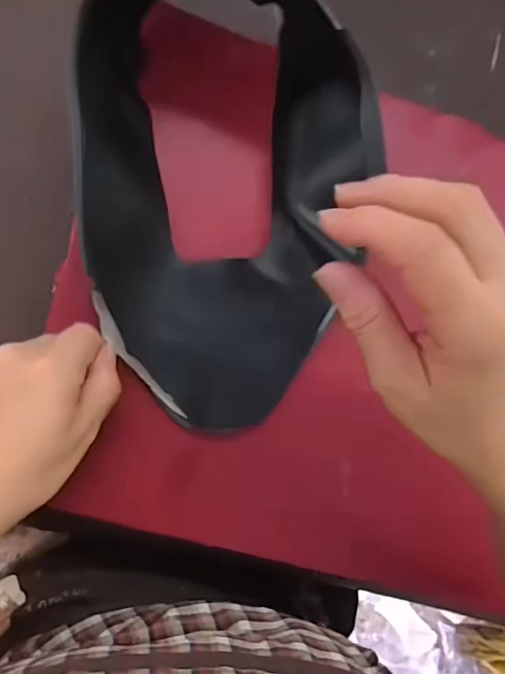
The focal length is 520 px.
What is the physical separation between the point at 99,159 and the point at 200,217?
3.58 inches

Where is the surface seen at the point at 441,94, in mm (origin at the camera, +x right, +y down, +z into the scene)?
(121, -154, 389)

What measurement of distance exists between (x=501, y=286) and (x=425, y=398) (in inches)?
1.94

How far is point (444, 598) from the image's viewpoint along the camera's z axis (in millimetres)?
334

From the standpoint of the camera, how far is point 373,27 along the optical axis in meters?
0.383

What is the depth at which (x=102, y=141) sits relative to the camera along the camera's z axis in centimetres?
27.0

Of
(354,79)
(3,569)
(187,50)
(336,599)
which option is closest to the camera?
(354,79)

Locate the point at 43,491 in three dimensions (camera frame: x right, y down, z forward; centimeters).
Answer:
(-10.3, 7.6, 23.8)

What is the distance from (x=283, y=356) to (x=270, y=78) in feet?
0.536

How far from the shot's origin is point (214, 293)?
321mm

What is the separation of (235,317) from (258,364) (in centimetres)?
3.3

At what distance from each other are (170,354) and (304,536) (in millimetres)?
149

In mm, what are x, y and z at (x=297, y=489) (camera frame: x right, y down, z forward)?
(29, 101, 336)

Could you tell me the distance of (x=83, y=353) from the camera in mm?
262

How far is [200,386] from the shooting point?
0.325m

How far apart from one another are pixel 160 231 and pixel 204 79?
0.321 ft

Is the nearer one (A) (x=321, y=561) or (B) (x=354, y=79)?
(B) (x=354, y=79)

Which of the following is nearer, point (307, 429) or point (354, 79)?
point (354, 79)

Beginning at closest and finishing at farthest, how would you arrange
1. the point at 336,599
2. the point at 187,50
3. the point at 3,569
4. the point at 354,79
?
the point at 354,79 → the point at 187,50 → the point at 3,569 → the point at 336,599

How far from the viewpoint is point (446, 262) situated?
0.196 metres

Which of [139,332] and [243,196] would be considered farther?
[243,196]

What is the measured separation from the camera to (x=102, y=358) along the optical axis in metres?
0.275

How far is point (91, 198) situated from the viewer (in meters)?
0.265
